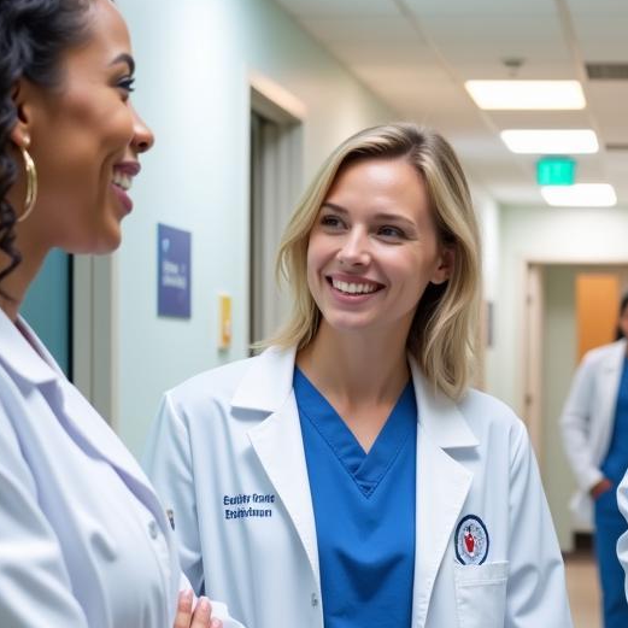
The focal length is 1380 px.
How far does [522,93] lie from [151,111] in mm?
3780

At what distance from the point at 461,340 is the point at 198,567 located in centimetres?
52

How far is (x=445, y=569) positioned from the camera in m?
1.81

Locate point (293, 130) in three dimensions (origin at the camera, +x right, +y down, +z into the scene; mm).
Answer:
(-88, -809, 6193)

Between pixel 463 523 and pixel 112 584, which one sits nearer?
pixel 112 584

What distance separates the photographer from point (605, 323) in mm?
12722

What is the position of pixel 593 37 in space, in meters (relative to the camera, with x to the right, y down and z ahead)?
(1.28, -1.26, 6.32)

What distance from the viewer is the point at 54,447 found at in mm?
1162

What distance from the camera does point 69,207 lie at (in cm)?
127

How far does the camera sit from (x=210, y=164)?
15.8ft

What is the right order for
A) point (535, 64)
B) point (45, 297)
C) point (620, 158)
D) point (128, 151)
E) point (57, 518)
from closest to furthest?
point (57, 518), point (128, 151), point (45, 297), point (535, 64), point (620, 158)

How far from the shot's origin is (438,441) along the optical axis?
192 cm

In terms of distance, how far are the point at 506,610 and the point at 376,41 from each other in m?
4.96

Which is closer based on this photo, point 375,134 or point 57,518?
point 57,518

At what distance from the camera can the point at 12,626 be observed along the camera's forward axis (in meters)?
1.00

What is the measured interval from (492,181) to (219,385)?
9300 millimetres

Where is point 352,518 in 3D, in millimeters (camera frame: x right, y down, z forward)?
(52, 278, 1865)

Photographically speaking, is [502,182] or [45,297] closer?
[45,297]

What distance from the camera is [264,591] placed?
5.87 ft

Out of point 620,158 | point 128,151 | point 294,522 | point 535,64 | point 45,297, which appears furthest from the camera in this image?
point 620,158

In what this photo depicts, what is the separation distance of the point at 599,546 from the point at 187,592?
15.4 feet

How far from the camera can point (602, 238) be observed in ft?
40.8

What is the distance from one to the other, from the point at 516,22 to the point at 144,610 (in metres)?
5.19
